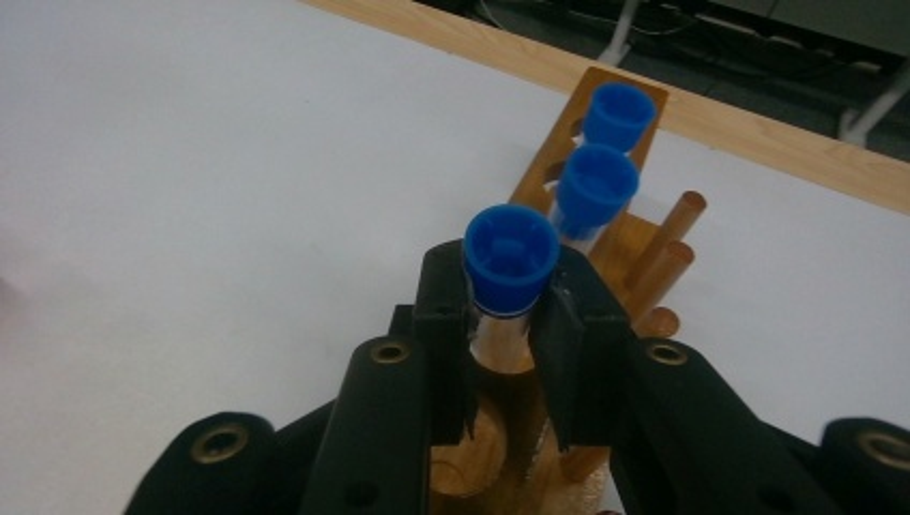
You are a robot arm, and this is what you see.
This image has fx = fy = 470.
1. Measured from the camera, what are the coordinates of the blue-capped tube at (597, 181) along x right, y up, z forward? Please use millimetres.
(27, 14, 86)
